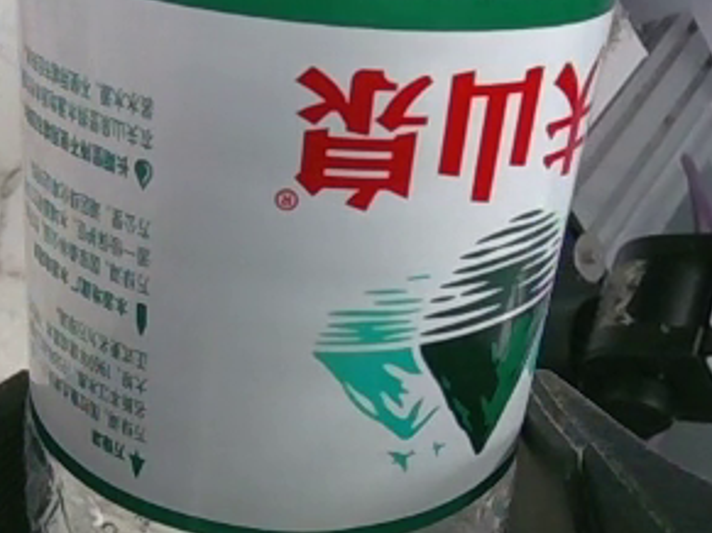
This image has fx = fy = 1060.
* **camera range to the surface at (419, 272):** 9.5 cm
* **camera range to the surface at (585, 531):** 10.2 cm
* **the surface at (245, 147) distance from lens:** 8.7 cm
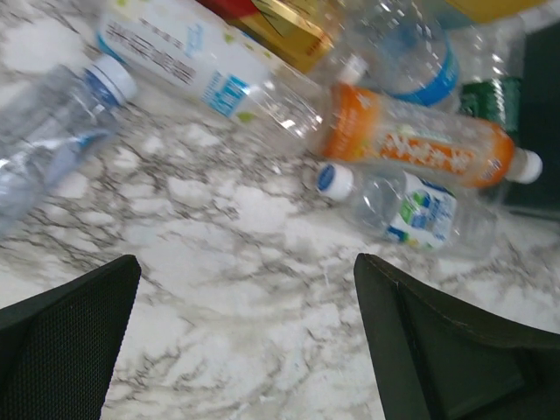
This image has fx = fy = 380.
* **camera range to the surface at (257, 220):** 34.9 cm
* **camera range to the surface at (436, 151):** 33.2 cm
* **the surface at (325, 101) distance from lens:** 30.1 cm
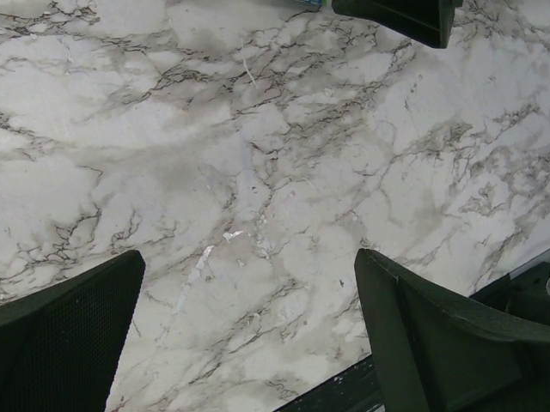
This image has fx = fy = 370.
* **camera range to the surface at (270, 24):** 31.0 cm
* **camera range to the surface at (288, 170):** 33.1 cm
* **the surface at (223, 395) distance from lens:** 32.0 cm
